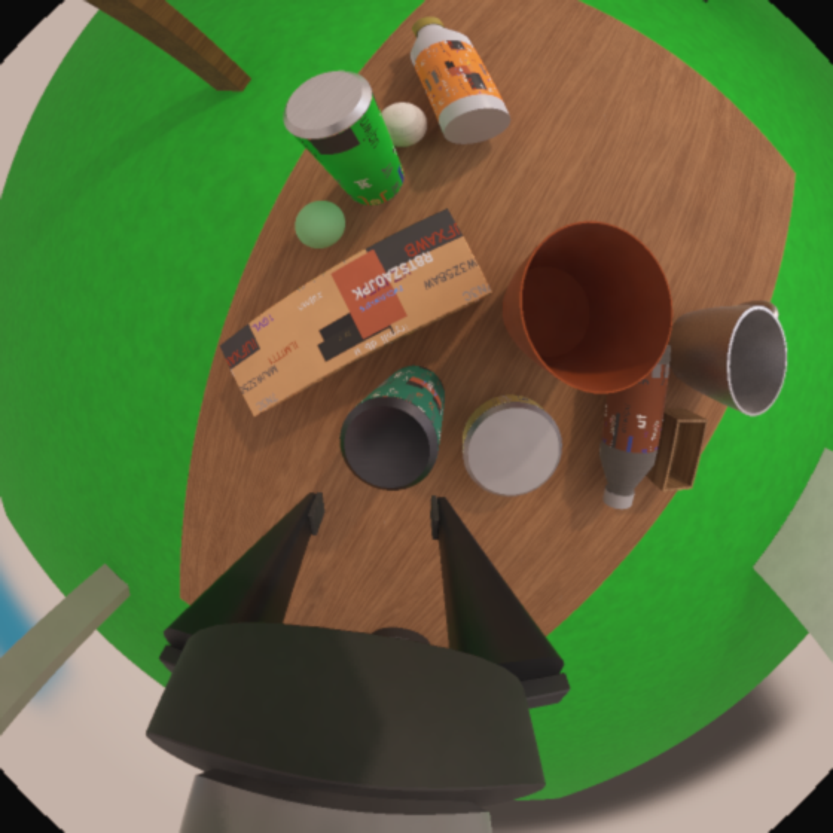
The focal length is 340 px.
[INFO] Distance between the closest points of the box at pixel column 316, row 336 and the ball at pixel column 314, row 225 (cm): 3.0cm
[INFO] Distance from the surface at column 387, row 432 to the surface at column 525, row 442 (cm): 14.2cm
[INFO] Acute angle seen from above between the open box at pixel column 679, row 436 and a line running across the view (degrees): 89 deg
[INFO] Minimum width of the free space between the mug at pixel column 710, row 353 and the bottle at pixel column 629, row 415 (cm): 1.7cm
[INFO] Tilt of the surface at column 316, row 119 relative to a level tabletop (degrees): 0 deg
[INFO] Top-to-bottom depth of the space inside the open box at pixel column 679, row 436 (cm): 3.8cm
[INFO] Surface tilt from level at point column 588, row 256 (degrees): 86 deg
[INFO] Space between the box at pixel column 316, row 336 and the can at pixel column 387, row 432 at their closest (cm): 2.3cm
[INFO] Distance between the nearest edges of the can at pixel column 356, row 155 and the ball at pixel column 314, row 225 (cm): 1.4cm
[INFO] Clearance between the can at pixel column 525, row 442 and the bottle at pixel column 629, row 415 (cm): 4.1cm
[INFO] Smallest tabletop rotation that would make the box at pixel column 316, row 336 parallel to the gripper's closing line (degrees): 28 deg
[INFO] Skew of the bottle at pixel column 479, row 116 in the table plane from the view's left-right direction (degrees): 74 deg
